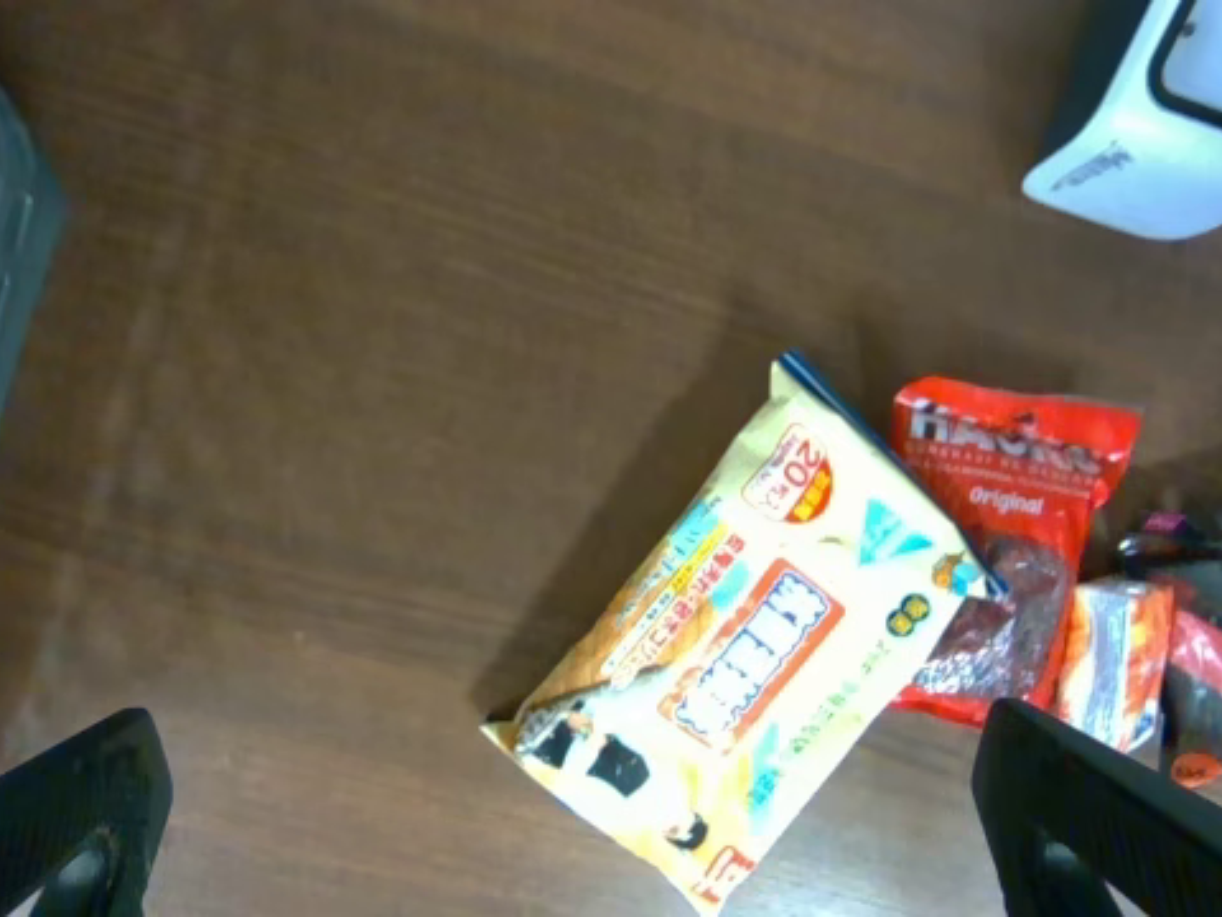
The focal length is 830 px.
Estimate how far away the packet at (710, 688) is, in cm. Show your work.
Physical size ~ 19.8 cm
Opposite edges: (599, 827), (894, 460)
Apparent size = sqrt((894 - 599)**2 + (827 - 460)**2) = 471 px
Distance from the camera = focal length * physical size / apparent size = 830 * 19.8 / 471 = 34.9 cm
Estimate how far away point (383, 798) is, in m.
0.373
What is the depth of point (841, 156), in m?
0.384
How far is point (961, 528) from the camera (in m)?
0.354
